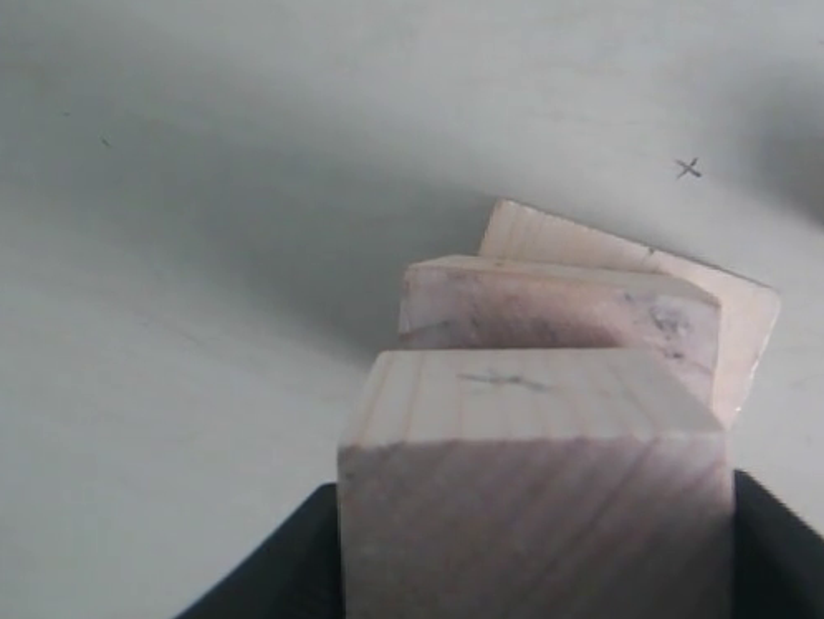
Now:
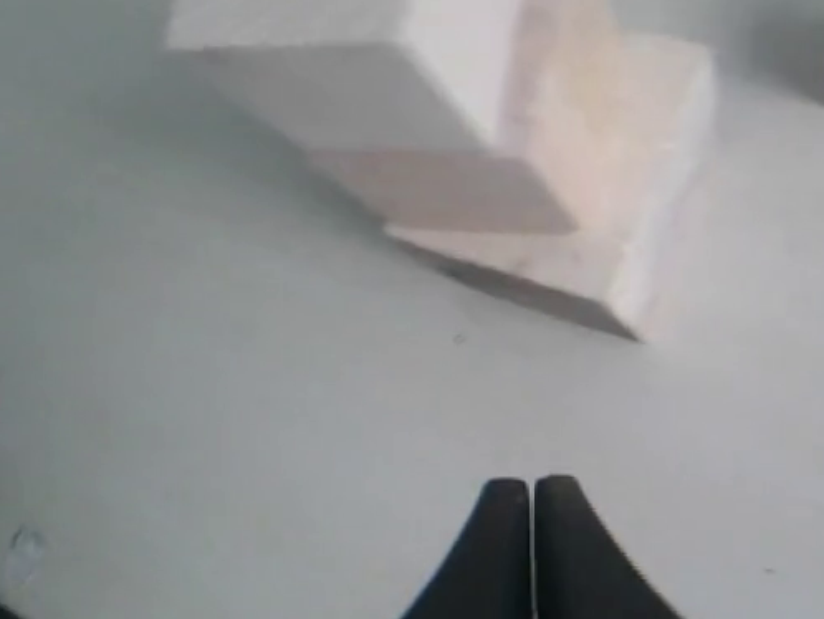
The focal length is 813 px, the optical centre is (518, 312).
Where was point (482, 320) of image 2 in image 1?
hidden
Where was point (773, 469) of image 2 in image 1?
hidden
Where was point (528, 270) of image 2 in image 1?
hidden
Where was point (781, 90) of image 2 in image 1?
[787, 211]
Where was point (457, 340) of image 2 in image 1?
hidden
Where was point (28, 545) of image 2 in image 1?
out of view
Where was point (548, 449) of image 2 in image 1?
hidden
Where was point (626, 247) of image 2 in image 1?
hidden
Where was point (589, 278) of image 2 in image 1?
hidden
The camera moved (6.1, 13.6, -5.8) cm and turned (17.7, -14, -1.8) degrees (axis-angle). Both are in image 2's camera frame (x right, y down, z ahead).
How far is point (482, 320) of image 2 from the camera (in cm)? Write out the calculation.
In image 1: hidden, so can't triangulate
Depth: about 33.0 cm
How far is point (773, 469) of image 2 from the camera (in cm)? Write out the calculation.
In image 1: hidden, so can't triangulate
Depth: about 28.5 cm
